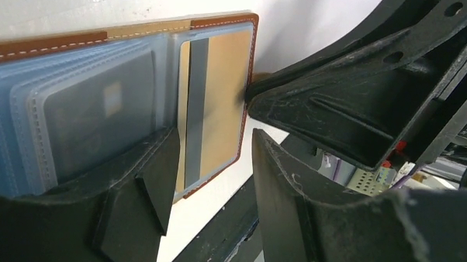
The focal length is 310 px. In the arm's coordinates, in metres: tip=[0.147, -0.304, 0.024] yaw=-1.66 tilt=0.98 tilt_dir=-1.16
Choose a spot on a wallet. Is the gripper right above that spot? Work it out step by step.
Wallet: pixel (62, 102)
Spot straight below the gripper: (194, 119)
Offset right in the picture ≈ -0.060 m
Offset up in the picture ≈ 0.036 m
Picture right, in the arm's axes = (cos(yaw), sin(yaw)) = (cos(-1.66), sin(-1.66)) = (-0.089, -0.996)
Picture up, in the arm's axes = (-sin(yaw), cos(yaw)) = (0.996, -0.089)
Move = offset right * picture right + offset up * picture up = -0.060 * (-0.089, -0.996) + 0.036 * (0.996, -0.089) = (0.041, 0.057) m
Target = tip + move = (0.147, -0.304) + (0.041, 0.057) = (0.188, -0.247) m
Length of the move = sqrt(0.041^2 + 0.057^2) = 0.070 m
Lined up (within 0.02 m)? 0.070 >= 0.02, so no
